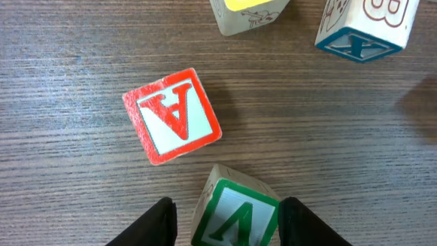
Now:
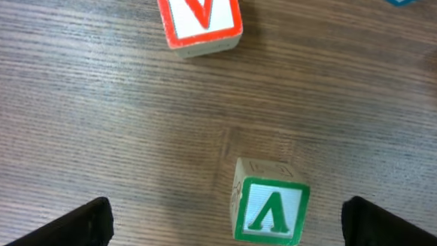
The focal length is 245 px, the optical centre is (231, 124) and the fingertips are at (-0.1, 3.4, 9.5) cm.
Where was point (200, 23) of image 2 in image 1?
[178, 135]
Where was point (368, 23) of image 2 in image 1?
[338, 83]
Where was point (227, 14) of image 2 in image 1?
[204, 122]
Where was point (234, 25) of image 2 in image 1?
[212, 130]
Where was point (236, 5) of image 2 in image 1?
[211, 112]
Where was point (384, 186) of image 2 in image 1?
[391, 234]
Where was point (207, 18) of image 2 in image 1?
[184, 129]
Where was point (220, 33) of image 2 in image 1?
[200, 141]
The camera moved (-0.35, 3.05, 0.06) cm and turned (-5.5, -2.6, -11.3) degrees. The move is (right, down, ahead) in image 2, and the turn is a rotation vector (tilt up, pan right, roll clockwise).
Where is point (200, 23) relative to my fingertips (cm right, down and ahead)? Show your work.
Match in image 1: (178, 135)
Lens distortion: small
Corrected for the turn = (178, 135) rotated by (5.5, 2.6, 11.3) degrees = (191, 102)
Shift in y = 102 - 23 = 79 px
Pixels from centre = 102 - 124 = -22 px
Depth = (focal length · move down - pixels from centre · move ahead) / shift = (245 · 3.05 - (-22) · 0.06) / 79 = (747.25 - (-1.32)) / 79 = 748.57 / 79 = 9.5 cm
Right of the camera = (x - centre x) · depth / focal length = (200 - 231) · 9.5 / 245 = -1.2 cm
Down from the camera = (y - centre y) · depth / focal length = (23 - 124) · 9.5 / 245 = -3.9 cm
From the fingertips = (right, down, depth) - fingertips = (-1.2, -3.9, 9.5) - (-0.1, 3.4, 9.5) = (-1.1, -7.3, 0.0) cm
Between the fingers? no
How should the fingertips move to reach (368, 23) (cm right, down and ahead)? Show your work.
Match in image 1: (338, 83)
Lens distortion: small
Corrected for the turn = (338, 83) rotated by (5.5, 2.6, 11.3) degrees = (362, 81)
Shift in y = 81 - 23 = 58 px
Pixels from centre = 81 - 124 = -43 px
Depth = (focal length · move down - pixels from centre · move ahead) / shift = (245 · 3.05 - (-43) · 0.06) / 58 = (747.25 - (-2.58)) / 58 = 749.83 / 58 = 12.9 cm
Right of the camera = (x - centre x) · depth / focal length = (368 - 231) · 12.9 / 245 = 7.2 cm
Down from the camera = (y - centre y) · depth / focal length = (23 - 124) · 12.9 / 245 = -5.3 cm
From the fingertips = (right, down, depth) - fingertips = (7.2, -5.3, 12.9) - (-0.1, 3.4, 9.5) = (7.3, -8.7, 3.4) cm
Between the fingers? no
